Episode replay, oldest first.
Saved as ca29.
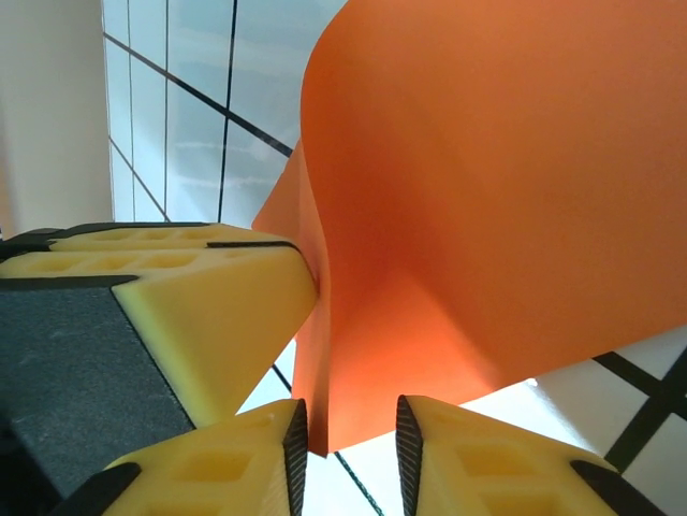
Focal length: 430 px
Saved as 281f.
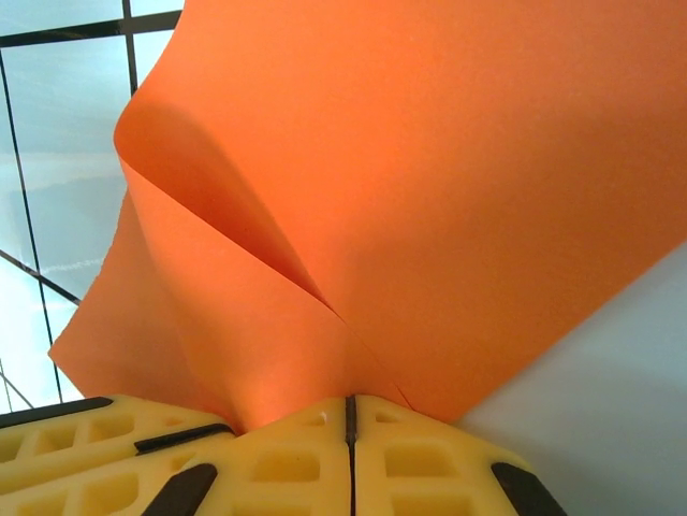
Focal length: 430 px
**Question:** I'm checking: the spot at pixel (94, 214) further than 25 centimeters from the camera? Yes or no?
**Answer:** no

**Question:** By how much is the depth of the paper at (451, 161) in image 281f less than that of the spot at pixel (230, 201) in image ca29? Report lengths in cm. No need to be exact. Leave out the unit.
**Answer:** 15

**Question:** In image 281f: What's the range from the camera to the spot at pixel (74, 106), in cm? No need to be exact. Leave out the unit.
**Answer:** 14

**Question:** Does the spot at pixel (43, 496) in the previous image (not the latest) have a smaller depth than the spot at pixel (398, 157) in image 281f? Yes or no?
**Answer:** no

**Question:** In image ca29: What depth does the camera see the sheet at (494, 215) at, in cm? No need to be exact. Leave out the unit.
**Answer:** 10

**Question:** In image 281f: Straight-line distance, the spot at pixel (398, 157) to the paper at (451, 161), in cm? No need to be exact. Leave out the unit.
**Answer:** 1

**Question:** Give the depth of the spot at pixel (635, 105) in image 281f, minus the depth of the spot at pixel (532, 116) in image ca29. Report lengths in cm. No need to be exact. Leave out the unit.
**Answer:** -3

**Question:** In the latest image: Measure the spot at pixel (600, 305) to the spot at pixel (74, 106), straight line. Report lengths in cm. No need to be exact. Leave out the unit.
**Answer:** 16

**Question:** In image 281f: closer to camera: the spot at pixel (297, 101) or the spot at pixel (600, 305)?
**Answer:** spot at pixel (600, 305)

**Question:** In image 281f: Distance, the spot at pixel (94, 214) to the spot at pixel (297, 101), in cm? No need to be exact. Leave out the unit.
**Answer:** 11

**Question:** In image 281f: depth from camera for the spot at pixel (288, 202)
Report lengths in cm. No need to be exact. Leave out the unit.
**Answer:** 9

